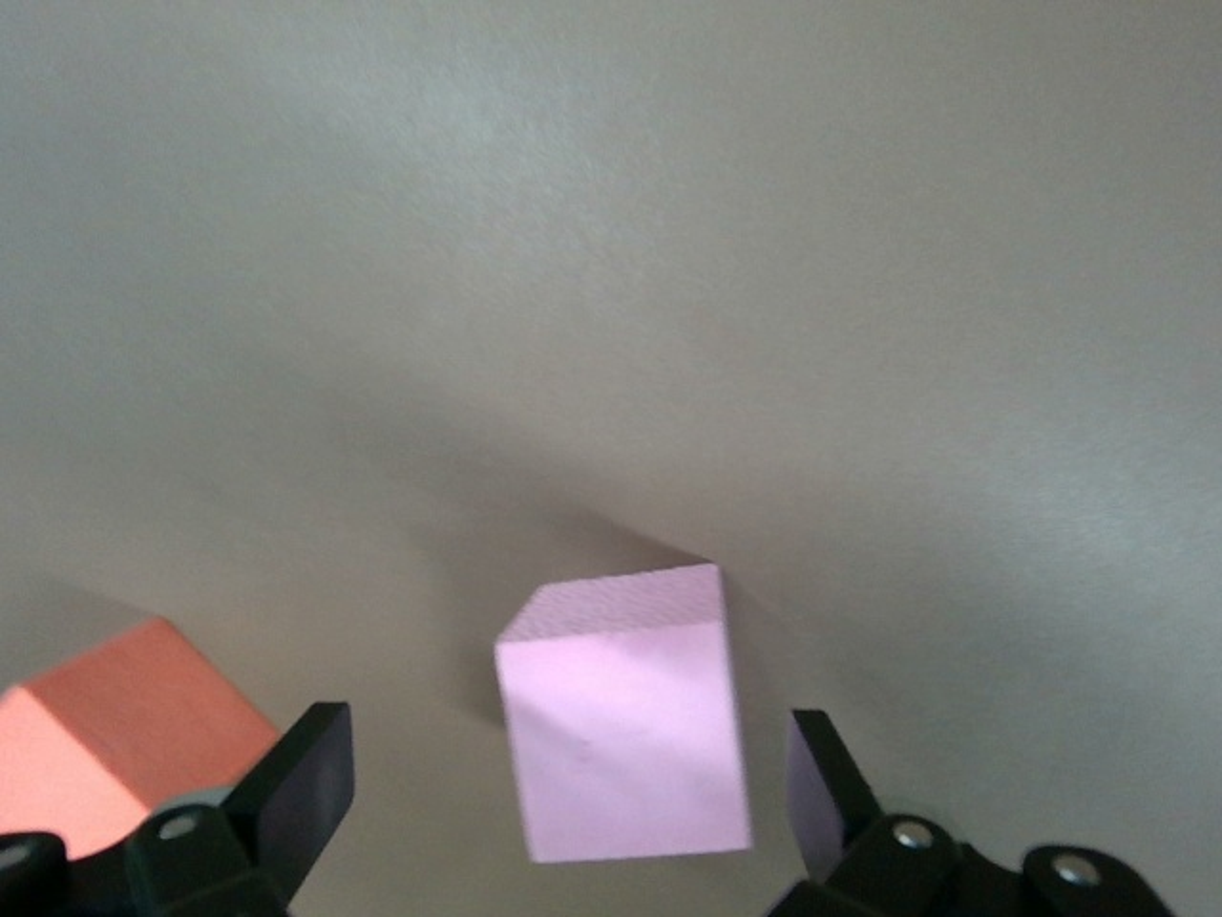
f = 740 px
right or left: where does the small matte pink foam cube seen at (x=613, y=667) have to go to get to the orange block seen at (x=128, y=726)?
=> left
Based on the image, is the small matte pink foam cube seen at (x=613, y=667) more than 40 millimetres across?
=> Yes
